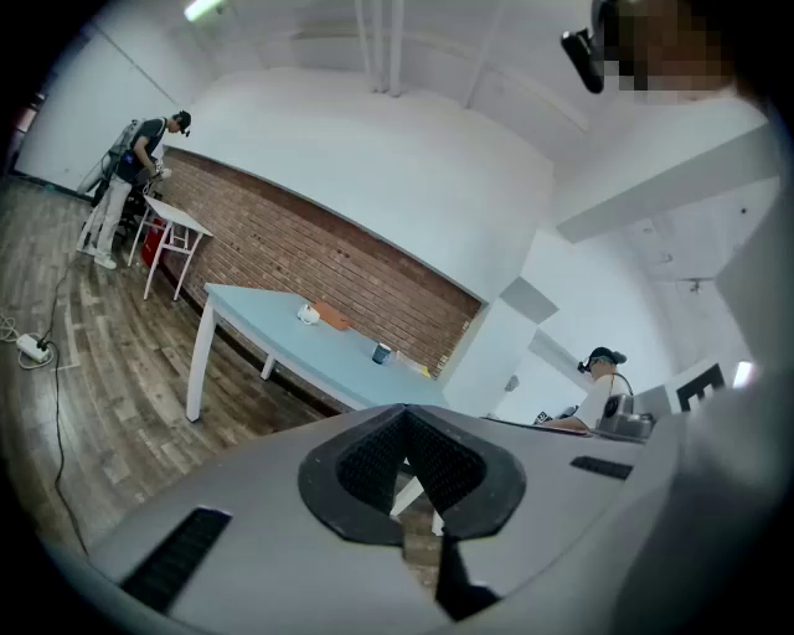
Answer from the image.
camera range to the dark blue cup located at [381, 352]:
91.7 cm
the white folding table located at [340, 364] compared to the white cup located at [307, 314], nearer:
The white folding table
